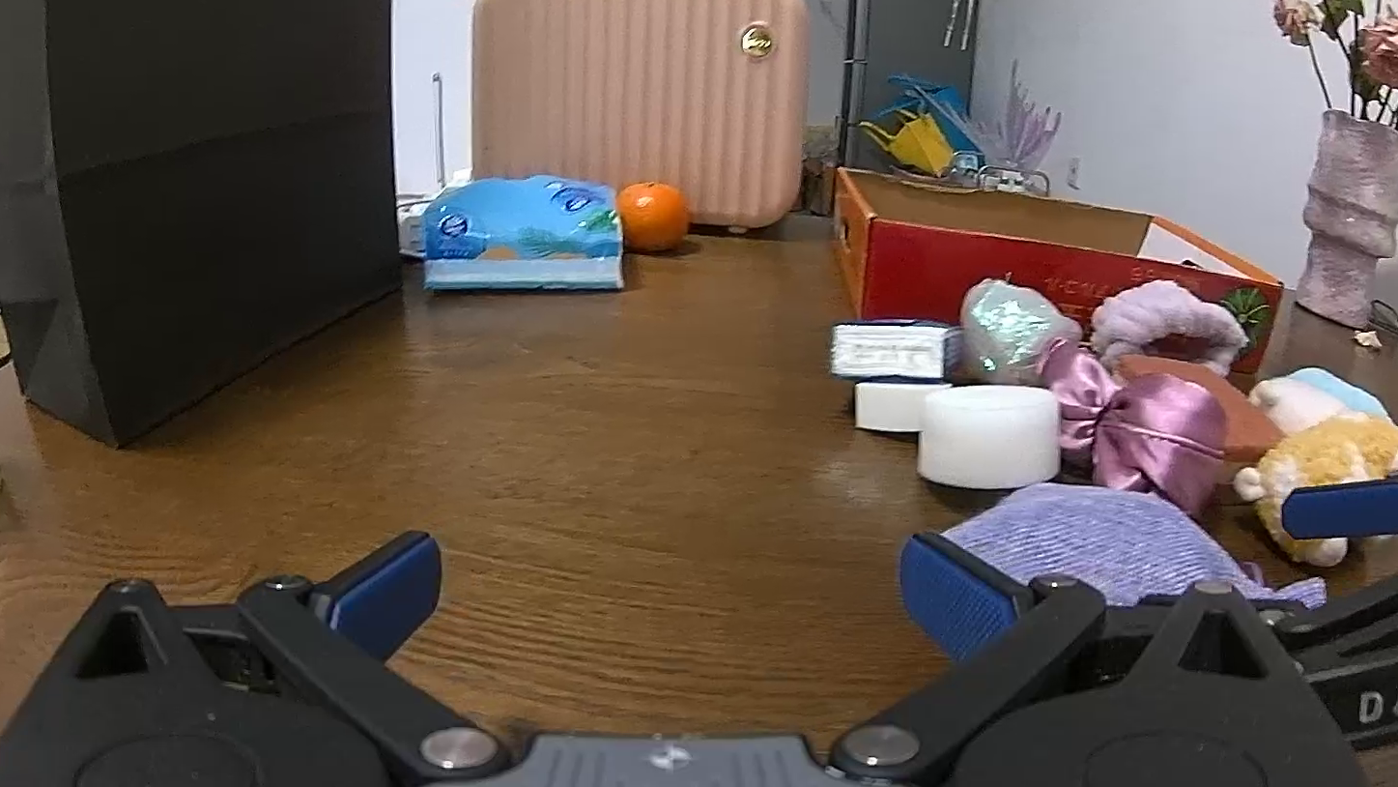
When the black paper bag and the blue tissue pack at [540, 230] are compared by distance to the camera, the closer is the black paper bag.
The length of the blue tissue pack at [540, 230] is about 13.0 centimeters.
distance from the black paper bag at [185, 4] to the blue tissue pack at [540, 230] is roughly 26.5 centimeters
